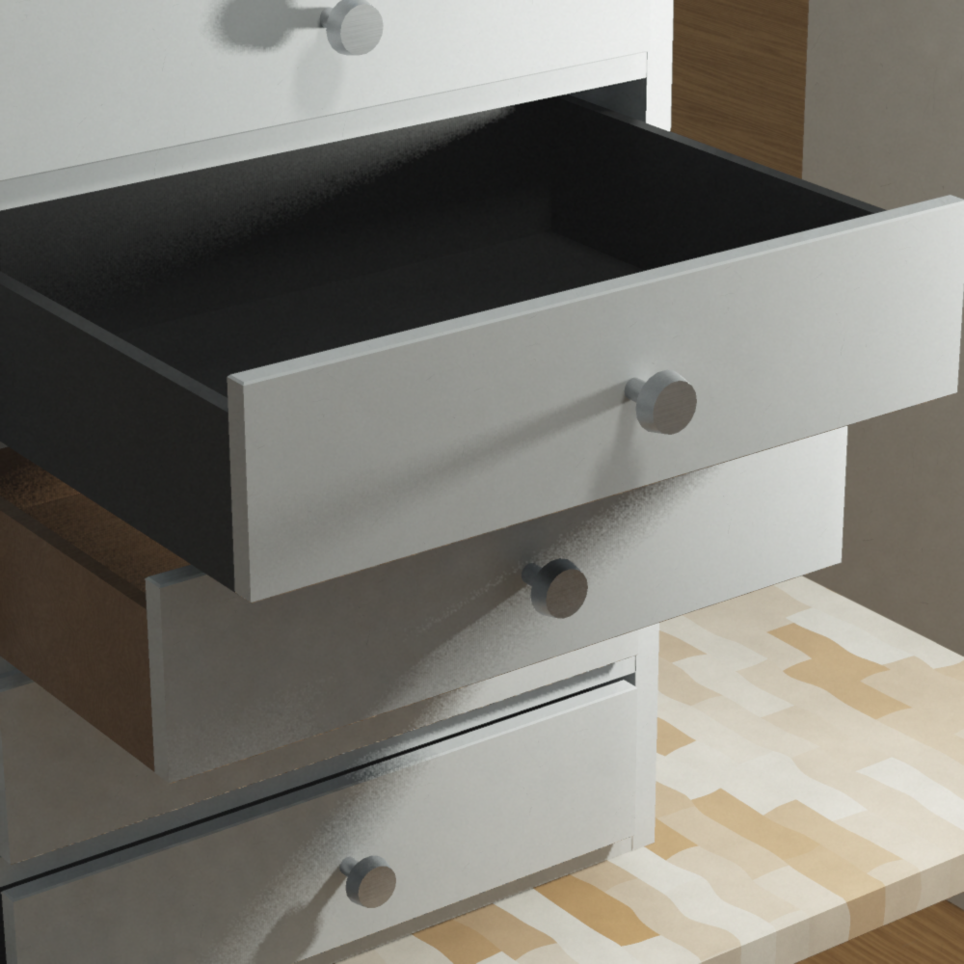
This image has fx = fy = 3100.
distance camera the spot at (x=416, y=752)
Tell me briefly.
Around 5.4 ft.

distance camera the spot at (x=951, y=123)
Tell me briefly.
Around 9.8 ft.

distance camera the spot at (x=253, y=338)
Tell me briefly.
Around 5.0 ft.

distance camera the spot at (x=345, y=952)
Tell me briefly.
Around 5.5 ft.

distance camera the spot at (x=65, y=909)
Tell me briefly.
Around 5.0 ft.

